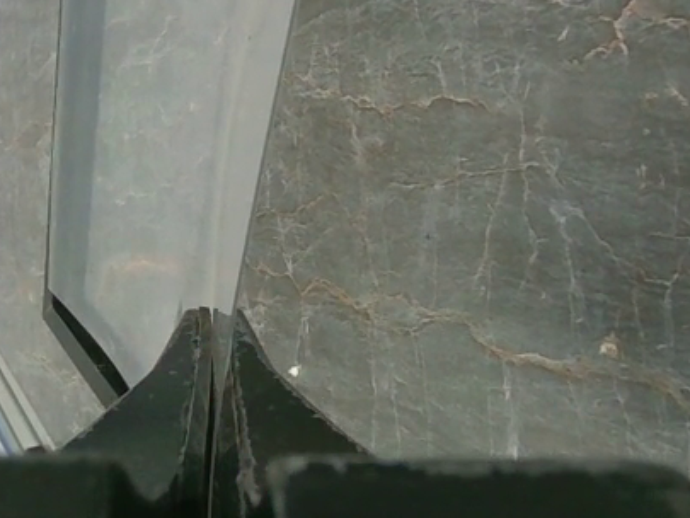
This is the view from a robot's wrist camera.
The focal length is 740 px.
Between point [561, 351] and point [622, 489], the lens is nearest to point [622, 489].
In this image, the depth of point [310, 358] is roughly 225 millimetres.
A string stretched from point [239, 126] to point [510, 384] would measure 125 millimetres.
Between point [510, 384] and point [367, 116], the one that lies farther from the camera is point [367, 116].
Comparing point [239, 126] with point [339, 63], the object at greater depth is point [239, 126].
